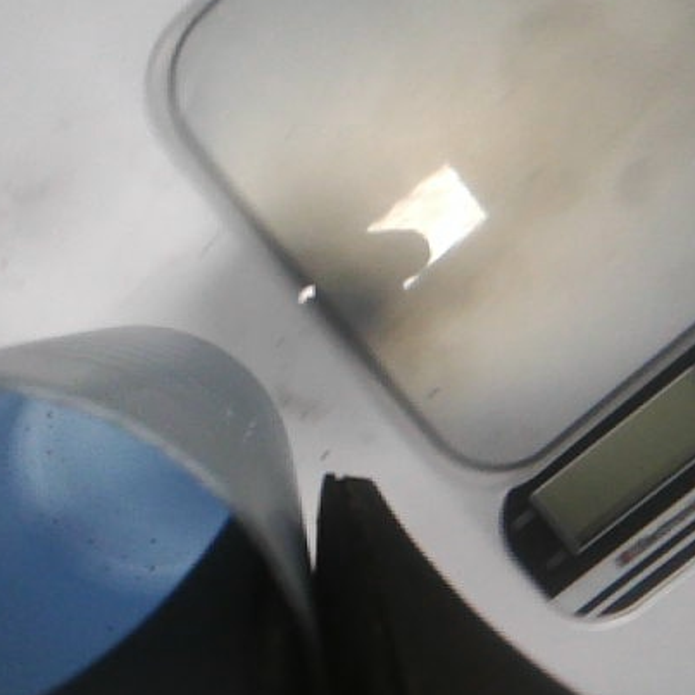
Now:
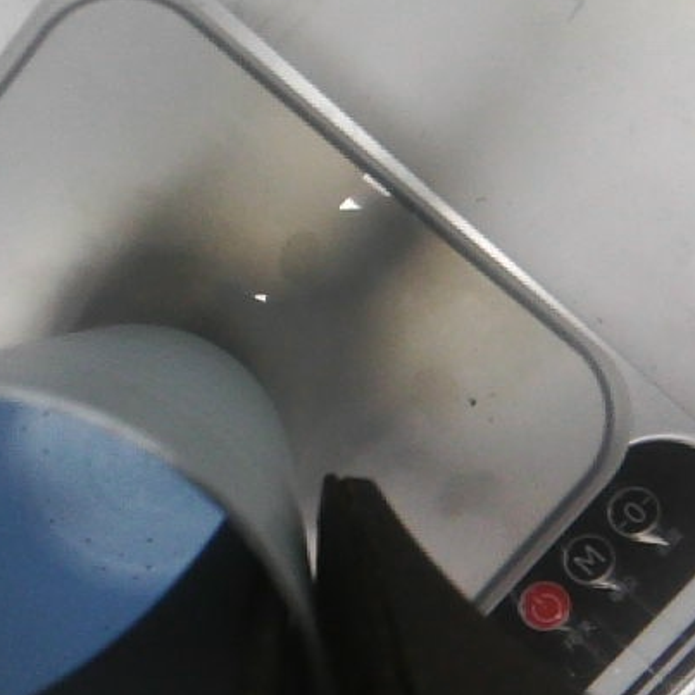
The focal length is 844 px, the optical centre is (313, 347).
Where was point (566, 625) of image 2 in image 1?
out of view
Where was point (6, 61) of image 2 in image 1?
out of view
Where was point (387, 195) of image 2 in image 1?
out of view
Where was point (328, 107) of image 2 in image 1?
out of view
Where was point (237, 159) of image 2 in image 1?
out of view
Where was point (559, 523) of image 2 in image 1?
out of view
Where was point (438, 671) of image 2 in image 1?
on the gripper
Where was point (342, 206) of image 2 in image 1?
out of view
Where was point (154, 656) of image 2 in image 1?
on the gripper
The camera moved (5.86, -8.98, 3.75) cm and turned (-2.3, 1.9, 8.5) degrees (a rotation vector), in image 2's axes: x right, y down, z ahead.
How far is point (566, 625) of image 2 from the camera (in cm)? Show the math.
In image 1: out of view, so can't triangulate
Estimated depth ≈ 19.1 cm
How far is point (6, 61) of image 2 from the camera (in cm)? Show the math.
In image 1: out of view, so can't triangulate
Estimated depth ≈ 16.3 cm
